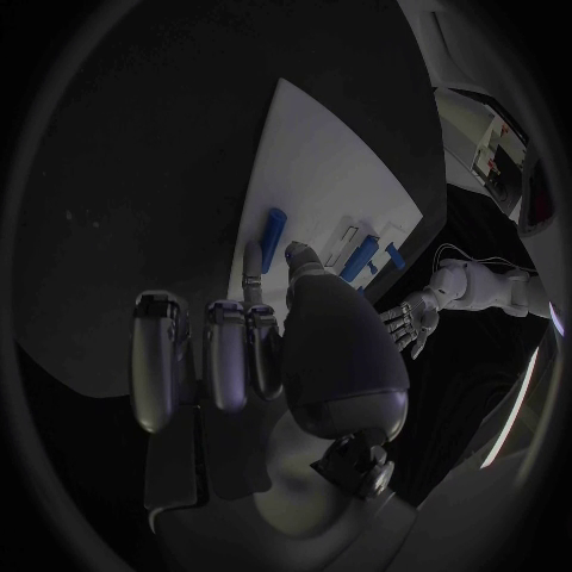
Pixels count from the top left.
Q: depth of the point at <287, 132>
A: 0.081 meters
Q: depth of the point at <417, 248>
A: 0.456 meters
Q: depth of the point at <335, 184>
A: 0.124 meters
